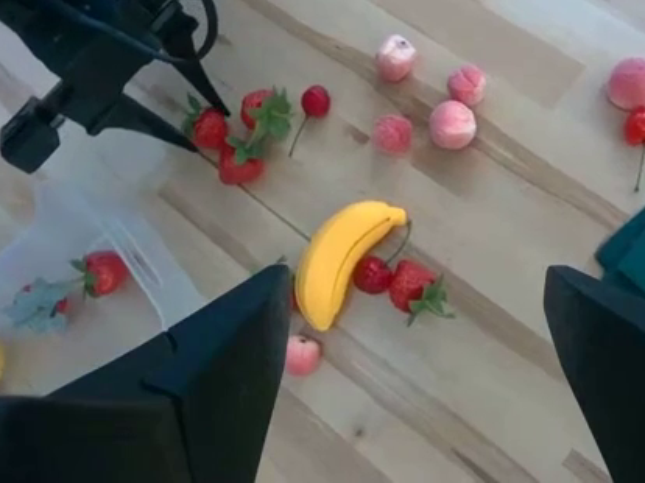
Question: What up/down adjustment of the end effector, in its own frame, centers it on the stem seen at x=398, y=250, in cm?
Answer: Down by 10cm.

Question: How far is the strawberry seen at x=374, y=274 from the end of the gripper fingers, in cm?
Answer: Approx. 23cm.

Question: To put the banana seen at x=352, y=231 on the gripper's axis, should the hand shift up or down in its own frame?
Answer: Down.

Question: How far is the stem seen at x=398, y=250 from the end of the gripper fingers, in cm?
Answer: Approx. 25cm.

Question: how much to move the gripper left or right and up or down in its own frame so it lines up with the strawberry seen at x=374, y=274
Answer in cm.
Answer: Left by 2cm, then down by 11cm.

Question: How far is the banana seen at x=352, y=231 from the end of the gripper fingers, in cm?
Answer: Approx. 22cm.

